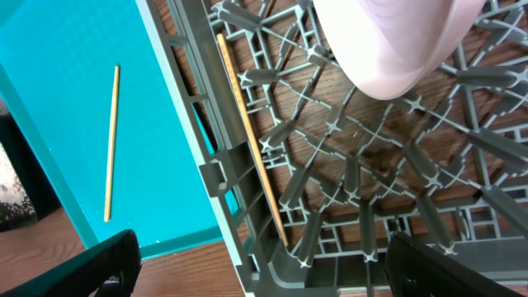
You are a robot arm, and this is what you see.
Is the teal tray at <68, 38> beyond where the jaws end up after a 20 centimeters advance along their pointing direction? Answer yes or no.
yes
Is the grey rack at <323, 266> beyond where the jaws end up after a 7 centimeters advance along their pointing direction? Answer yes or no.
yes
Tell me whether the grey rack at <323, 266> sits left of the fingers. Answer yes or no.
no
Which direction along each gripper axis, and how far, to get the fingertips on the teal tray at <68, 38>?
26.1 centimeters left, then 5.7 centimeters up, then 31.1 centimeters forward
